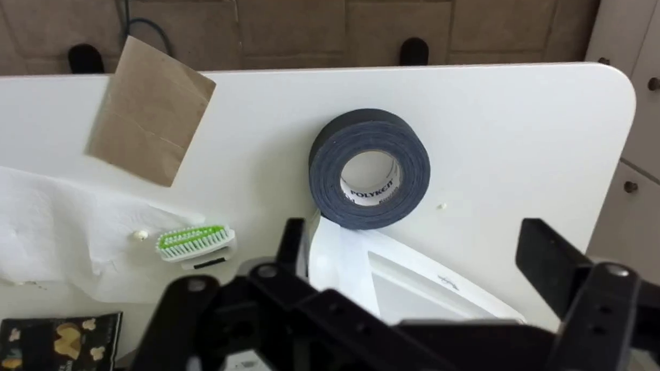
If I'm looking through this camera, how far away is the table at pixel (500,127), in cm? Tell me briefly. The camera sees the table at pixel (500,127) at a depth of 53.1cm.
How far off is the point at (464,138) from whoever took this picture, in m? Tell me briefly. The camera is separated from the point at (464,138) by 0.534m.
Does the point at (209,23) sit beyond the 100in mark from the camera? No
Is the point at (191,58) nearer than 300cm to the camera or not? Yes
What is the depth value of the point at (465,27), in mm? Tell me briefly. The point at (465,27) is at a depth of 1205mm.
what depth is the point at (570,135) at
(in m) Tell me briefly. In camera coordinates, the point at (570,135) has a depth of 0.543m.
